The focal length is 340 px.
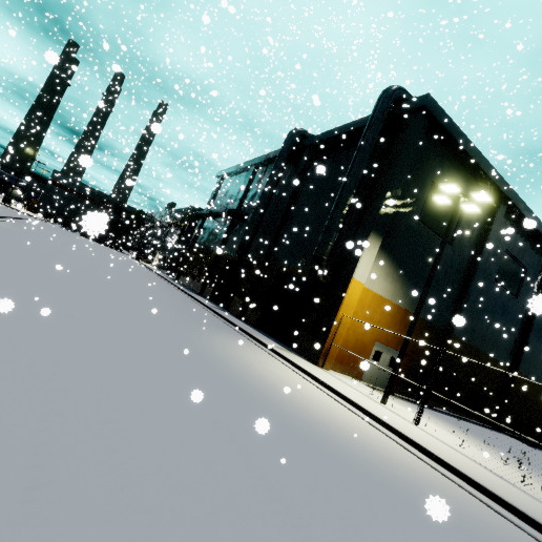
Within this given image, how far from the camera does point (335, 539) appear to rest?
4010 millimetres

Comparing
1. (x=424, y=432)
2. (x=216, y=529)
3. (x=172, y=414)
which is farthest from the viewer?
(x=424, y=432)

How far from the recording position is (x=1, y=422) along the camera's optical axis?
11.3ft

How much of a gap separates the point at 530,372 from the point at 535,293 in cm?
716

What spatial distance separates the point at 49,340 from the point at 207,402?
3.17 metres

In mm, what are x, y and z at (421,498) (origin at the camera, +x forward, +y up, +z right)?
(6495, -4309, 2850)

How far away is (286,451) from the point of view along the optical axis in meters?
5.92

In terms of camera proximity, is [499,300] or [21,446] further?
[499,300]

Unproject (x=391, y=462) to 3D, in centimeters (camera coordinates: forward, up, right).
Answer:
(787, -442, 276)

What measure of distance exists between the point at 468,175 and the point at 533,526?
2044 cm

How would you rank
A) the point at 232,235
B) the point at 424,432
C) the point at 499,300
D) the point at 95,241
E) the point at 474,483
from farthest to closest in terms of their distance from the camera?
1. the point at 95,241
2. the point at 232,235
3. the point at 499,300
4. the point at 424,432
5. the point at 474,483

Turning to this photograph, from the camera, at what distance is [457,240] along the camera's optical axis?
2262 cm

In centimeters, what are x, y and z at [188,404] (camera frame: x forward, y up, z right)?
(606, -242, -150)

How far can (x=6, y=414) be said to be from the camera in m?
3.60

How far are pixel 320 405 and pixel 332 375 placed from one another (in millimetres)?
6362

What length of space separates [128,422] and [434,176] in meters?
21.5

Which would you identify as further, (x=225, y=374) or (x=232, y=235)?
(x=232, y=235)

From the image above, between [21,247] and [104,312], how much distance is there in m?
9.66

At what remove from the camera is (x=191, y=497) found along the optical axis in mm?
3624

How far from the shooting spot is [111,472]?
3.46 meters

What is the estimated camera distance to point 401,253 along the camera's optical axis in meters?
20.1

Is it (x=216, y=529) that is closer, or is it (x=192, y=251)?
(x=216, y=529)

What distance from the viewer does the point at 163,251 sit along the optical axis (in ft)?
181
